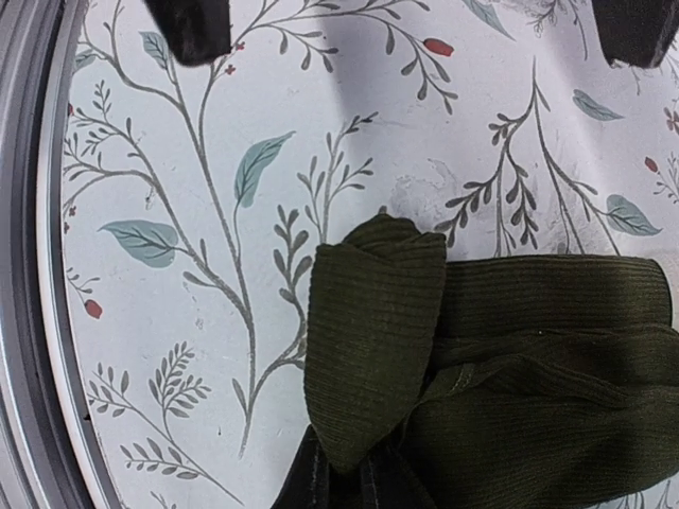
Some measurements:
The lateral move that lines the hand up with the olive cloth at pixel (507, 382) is 44 millimeters to the right.
